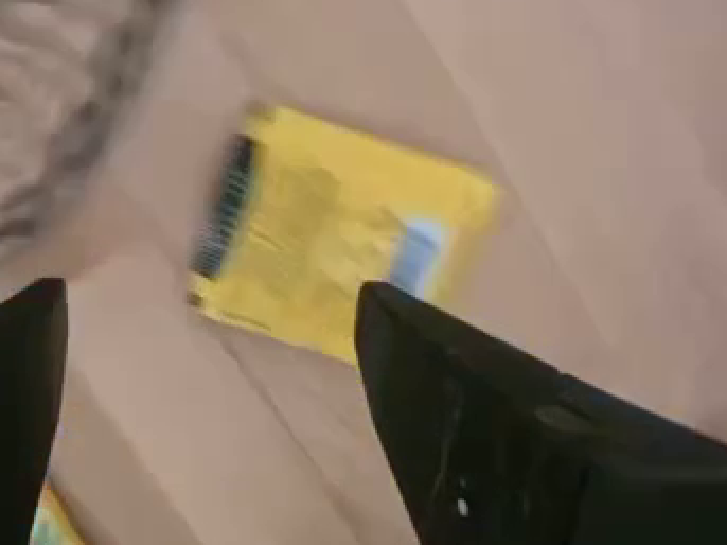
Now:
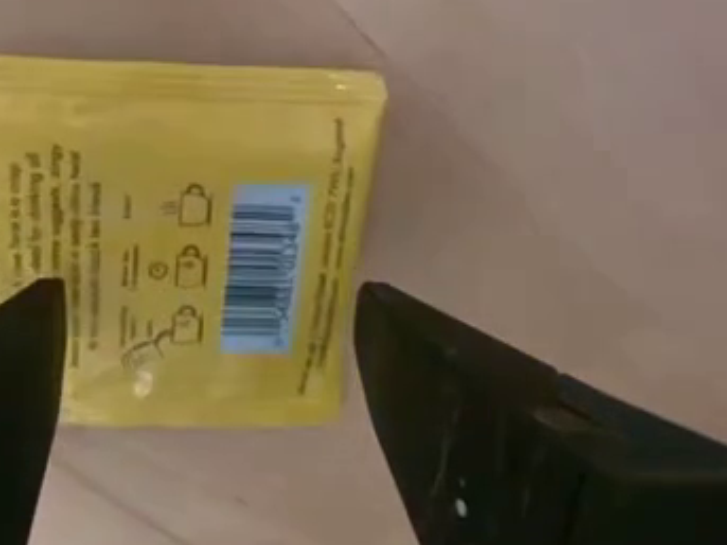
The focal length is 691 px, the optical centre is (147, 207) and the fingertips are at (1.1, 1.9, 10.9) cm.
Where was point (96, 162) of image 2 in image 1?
[338, 182]
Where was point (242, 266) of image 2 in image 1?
[398, 263]
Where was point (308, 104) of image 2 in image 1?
[456, 185]
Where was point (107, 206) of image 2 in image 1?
[335, 208]
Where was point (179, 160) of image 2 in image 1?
[382, 194]
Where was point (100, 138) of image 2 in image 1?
[345, 172]
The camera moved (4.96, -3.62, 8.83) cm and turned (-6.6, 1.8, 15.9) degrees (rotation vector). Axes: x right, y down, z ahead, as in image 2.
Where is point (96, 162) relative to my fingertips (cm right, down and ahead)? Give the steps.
Same point in image 1: (338, 182)
Lens distortion: small
Without the rotation = (338, 182) rotated by (6.6, -1.8, -15.9) degrees = (293, 54)
Parallax in x = 293 − 96 = 197 px
Pixels from centre = 293 − 147 = 146 px
Depth = (focal length × move right − pixels from centre × move ahead) / parallax = (691 × 4.96 − 146 × 8.83) / 197 = (3427.36 − 1289.18) / 197 = 2138.18 / 197 = 10.9 cm
Right of the camera = (x − centre x) × depth / focal length = (96 − 147) × 10.9 / 691 = -0.8 cm
Down from the camera = (y − centre y) × depth / focal length = (162 − 207) × 10.9 / 691 = -0.7 cm
From the fingertips = (right, down, depth) − fingertips = (-0.8, -0.7, 10.9) − (1.1, 1.9, 10.9) = (-1.9, -2.6, 0.0) cm
Between the fingers? no
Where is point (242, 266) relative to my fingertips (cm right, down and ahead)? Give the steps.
Same point in image 1: (398, 263)
Lens distortion: small
Without the rotation = (398, 263) rotated by (6.6, -1.8, -15.9) degrees = (369, 117)
Parallax in y = 117 − 266 = -149 px
Pixels from centre = 117 − 207 = -90 px
Depth = (focal length × move down − pixels from centre × move ahead) / parallax = (691 × (-3.62) − (-90) × 8.83) / (-149) = (-2501.42 − (-794.7)) / (-149) = -1706.72 / (-149) = 11.5 cm
Right of the camera = (x − centre x) × depth / focal length = (242 − 147) × 11.5 / 691 = 1.6 cm
Down from the camera = (y − centre y) × depth / focal length = (266 − 207) × 11.5 / 691 = 1.0 cm
From the fingertips = (right, down, depth) − fingertips = (1.6, 1.0, 11.5) − (1.1, 1.9, 10.9) = (0.5, -0.9, 0.6) cm
Between the fingers? maybe
